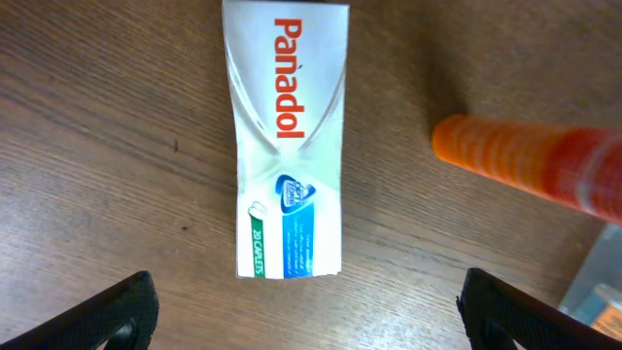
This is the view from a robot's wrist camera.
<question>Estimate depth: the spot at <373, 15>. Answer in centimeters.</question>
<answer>Depth: 16 cm.</answer>
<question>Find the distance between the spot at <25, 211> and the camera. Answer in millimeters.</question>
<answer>Depth: 155 mm.</answer>
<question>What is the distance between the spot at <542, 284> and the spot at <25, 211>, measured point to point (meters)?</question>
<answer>Roughly 0.31 m.</answer>
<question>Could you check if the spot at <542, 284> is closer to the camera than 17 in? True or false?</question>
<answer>True.</answer>
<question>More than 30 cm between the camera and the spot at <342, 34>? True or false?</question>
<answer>False.</answer>
